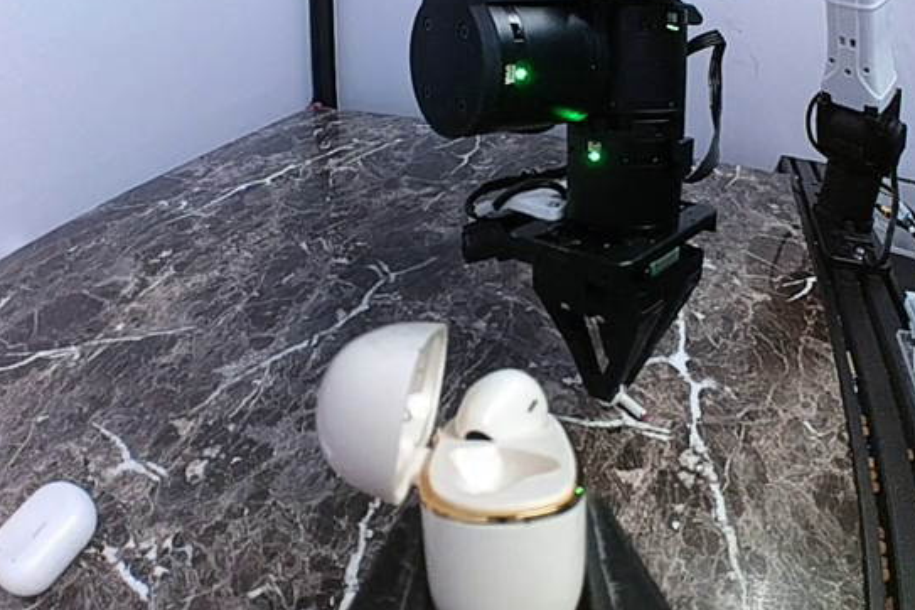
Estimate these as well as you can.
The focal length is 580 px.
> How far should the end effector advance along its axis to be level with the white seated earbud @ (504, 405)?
8 millimeters more.
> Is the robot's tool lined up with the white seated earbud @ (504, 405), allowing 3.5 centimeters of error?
Yes
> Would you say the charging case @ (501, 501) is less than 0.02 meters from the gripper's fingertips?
No
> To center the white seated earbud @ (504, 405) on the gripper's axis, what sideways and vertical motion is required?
Shift 1 millimeter left and 23 millimeters up.
